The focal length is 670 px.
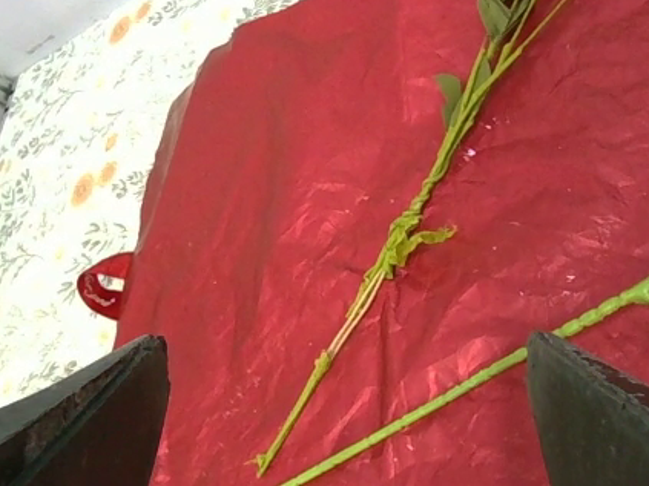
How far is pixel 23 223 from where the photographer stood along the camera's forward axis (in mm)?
720

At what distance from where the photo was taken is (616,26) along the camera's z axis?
0.340 m

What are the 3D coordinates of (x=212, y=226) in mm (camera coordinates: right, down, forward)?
(-79, -12, 478)

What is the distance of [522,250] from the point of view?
12.73 inches

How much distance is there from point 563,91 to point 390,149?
10.6 centimetres

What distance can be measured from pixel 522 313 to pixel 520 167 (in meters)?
0.080

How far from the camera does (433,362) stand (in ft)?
1.085

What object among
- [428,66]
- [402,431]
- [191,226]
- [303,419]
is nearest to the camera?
[402,431]

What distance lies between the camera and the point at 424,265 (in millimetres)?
358

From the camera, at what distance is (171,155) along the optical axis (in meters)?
0.560

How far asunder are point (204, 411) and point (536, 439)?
0.223 meters

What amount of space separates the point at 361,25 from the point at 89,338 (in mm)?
331

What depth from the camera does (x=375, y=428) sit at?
13.39 inches

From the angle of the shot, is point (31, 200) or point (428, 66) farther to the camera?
point (31, 200)

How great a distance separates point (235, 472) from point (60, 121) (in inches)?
20.25

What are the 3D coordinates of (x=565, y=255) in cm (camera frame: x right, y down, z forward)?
(11.4, 0.6, 30.9)

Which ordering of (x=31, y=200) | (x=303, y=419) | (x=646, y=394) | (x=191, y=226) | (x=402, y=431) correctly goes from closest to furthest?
(x=646, y=394) < (x=402, y=431) < (x=303, y=419) < (x=191, y=226) < (x=31, y=200)

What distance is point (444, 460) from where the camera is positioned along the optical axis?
0.310m

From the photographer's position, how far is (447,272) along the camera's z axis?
34.7 centimetres

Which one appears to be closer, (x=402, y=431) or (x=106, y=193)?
(x=402, y=431)

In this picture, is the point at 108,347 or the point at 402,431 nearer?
the point at 402,431

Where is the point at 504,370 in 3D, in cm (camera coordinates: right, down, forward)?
(8.4, 5.9, 30.5)

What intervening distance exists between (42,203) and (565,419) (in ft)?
2.250
